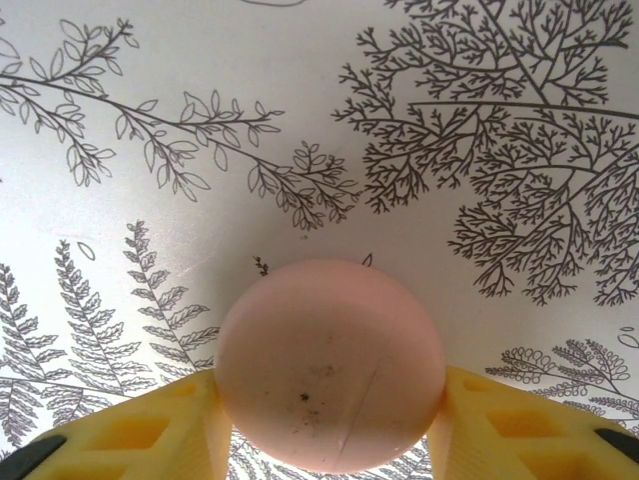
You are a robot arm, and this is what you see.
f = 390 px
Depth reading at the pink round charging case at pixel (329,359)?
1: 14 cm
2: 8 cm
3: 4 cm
2
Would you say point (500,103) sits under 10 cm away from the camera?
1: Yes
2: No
1
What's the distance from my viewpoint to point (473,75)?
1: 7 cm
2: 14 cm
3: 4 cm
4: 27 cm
1
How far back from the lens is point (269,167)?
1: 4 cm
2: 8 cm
2
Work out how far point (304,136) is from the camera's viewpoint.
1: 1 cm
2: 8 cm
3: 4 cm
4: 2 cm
2
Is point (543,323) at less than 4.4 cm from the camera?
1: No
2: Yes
1
